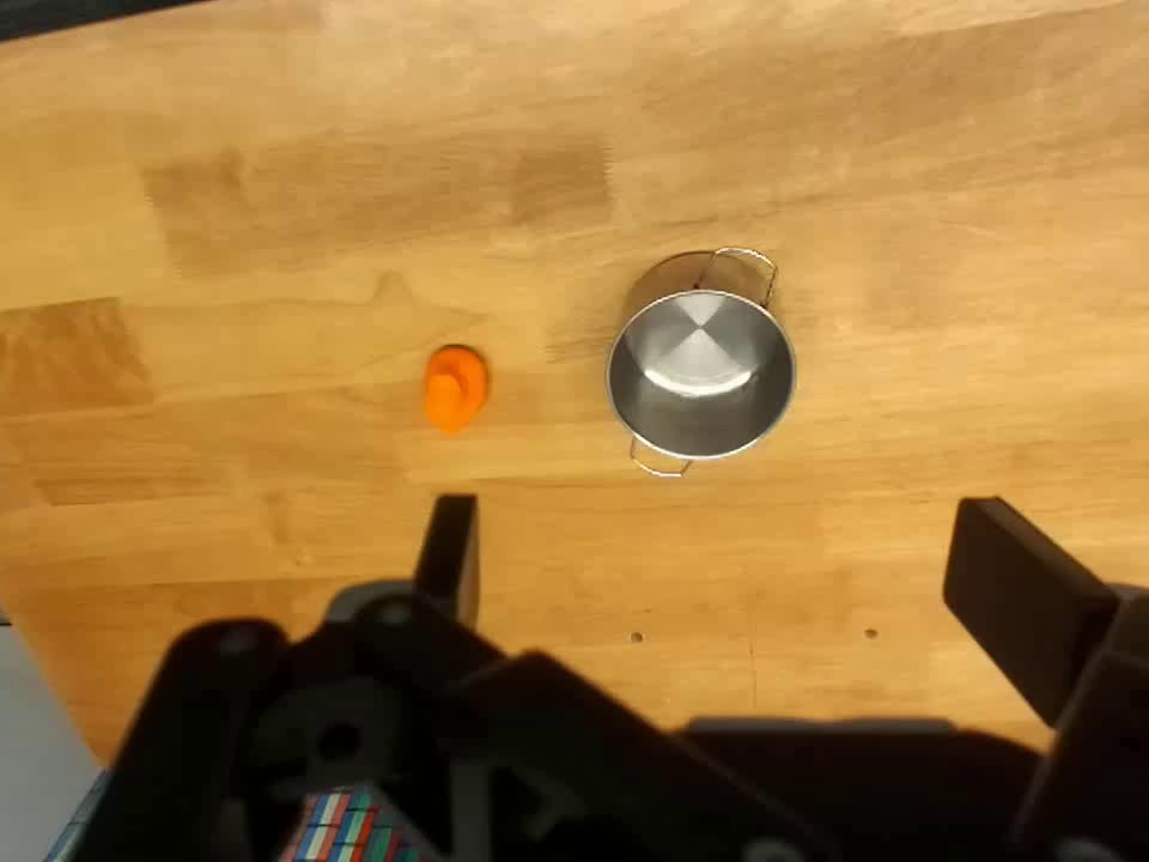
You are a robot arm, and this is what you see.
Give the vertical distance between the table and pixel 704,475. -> 0.0 centimetres.
